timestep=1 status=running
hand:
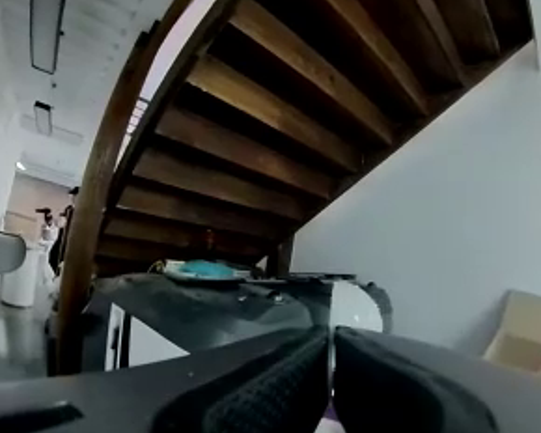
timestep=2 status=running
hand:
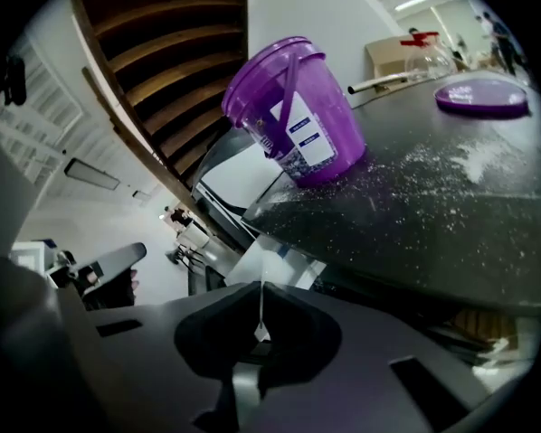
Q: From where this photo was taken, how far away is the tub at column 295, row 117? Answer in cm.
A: 12.5 centimeters.
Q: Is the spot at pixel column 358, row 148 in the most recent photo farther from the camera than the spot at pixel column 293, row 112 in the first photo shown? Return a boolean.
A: False
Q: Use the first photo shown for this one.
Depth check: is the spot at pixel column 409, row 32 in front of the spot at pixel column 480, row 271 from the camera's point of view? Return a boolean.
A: True
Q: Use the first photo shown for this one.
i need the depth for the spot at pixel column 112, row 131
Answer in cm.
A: 145.8 centimeters.
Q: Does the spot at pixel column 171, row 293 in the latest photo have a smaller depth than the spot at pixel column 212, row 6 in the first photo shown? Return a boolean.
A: False
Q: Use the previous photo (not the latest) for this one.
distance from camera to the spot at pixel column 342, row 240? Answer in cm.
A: 175.9 centimeters.
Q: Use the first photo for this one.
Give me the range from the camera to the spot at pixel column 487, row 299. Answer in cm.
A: 109.8 centimeters.
